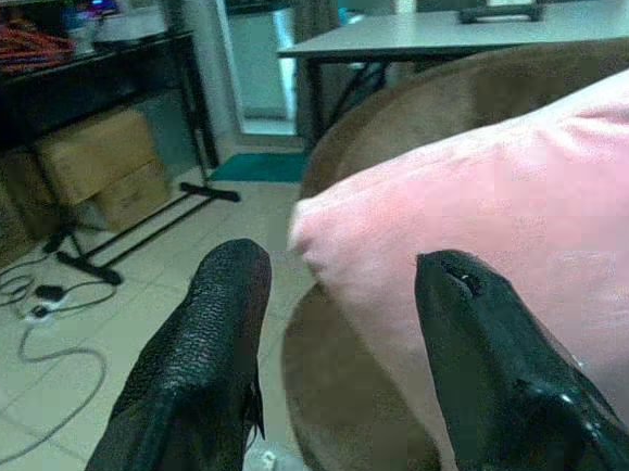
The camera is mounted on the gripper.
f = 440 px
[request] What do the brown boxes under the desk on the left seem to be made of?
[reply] They seem to be made of cardboard.
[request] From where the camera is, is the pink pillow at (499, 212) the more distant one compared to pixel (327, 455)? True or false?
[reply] false
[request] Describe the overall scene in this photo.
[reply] Two dark gripper fingers reach into an indoor room, next to a brown rounded seat with a pink pillow on it. Behind it are a table with a light top, a dark-framed desk with brown boxes beneath it, and a green mat near a doorway. Cables and a power strip lie on the pale tiled floor at the left.
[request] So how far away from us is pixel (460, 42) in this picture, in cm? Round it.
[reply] ~92 centimetres
